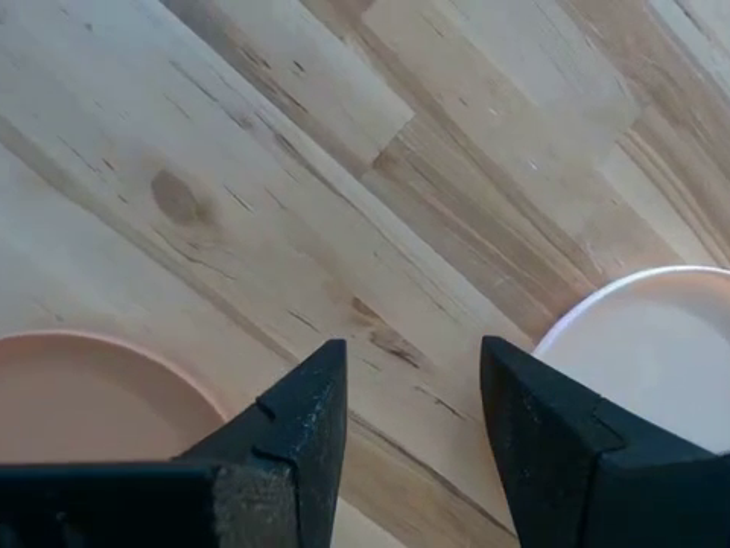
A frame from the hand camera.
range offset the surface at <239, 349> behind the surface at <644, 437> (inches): 7.4
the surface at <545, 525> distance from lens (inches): 3.0
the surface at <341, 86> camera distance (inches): 9.4
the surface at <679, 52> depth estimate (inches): 9.9
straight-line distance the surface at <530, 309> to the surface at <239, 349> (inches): 6.0
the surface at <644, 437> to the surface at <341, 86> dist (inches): 8.4
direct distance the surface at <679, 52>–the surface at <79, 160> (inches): 12.0
